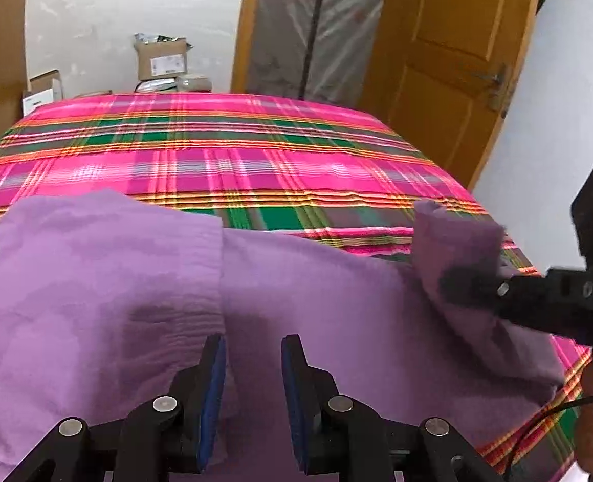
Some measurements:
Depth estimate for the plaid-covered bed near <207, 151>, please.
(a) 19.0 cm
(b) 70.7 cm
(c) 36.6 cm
c

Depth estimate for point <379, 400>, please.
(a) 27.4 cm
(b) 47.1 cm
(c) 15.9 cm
c

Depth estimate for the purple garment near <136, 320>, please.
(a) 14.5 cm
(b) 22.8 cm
a

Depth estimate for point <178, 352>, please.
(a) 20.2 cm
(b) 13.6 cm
b

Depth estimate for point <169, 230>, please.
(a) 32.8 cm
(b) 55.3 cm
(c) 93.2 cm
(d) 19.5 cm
d

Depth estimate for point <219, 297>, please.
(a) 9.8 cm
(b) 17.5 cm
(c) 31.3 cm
b

